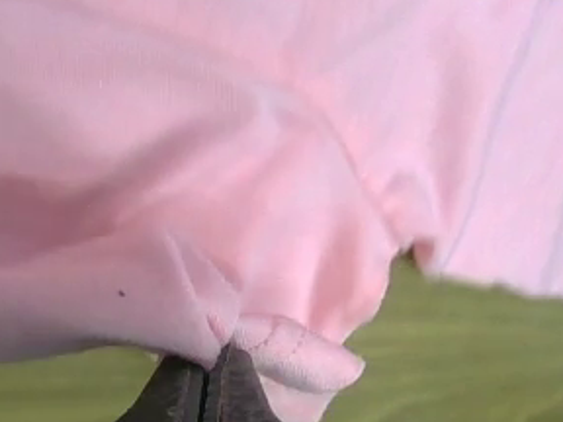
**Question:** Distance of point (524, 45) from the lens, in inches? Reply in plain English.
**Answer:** Point (524, 45) lies at roughly 9.2 in from the camera.

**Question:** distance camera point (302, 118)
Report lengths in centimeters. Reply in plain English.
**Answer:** From the lens, point (302, 118) is about 19.0 cm away.

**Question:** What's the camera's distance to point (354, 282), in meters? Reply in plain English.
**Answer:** The z-distance from the camera to point (354, 282) is 0.210 m.

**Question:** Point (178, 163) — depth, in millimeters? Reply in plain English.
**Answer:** Along the camera's viewing axis, point (178, 163) is 176 mm out.

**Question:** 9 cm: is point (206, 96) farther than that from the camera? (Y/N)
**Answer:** Y

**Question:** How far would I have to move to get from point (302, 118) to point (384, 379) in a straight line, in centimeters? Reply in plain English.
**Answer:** Straight-line distance, point (302, 118) to point (384, 379): 11.9 cm.

